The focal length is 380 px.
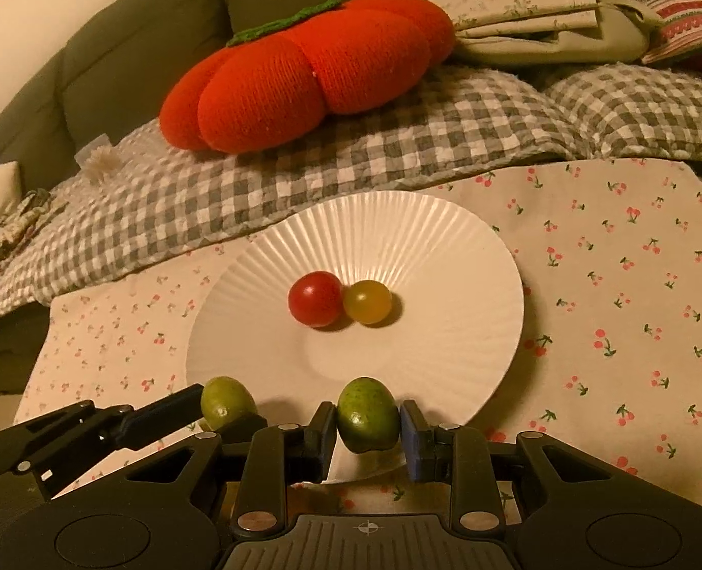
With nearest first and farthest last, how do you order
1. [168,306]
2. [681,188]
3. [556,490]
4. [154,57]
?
[556,490] < [681,188] < [168,306] < [154,57]

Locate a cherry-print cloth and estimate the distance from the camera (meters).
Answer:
[649,324], 0.184 meters

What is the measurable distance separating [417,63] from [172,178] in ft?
0.97

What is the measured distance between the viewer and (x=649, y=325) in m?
0.18

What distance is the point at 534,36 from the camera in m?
0.37

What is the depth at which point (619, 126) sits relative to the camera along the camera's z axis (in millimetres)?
277

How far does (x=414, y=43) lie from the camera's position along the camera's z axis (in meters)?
0.30

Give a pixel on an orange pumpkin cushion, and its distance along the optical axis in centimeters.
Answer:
(308, 64), 30.2 centimeters

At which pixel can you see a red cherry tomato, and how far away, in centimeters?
(316, 299), 24.3 centimeters

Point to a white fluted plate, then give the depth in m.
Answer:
(420, 232), 0.260 m

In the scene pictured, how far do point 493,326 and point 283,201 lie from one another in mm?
236

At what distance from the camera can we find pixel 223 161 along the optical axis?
0.39m

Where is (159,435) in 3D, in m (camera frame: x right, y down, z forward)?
(-0.097, 0.072, 0.161)

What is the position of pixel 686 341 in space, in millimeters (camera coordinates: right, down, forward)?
(207, 30, 165)

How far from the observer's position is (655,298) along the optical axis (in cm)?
19.2

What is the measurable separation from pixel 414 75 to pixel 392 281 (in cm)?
20.7

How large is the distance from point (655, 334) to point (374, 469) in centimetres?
18.8

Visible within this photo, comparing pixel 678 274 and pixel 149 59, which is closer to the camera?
pixel 678 274

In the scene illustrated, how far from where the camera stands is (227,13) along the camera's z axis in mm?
690

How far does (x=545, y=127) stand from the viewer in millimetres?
297

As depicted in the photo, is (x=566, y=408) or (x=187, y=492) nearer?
(x=187, y=492)
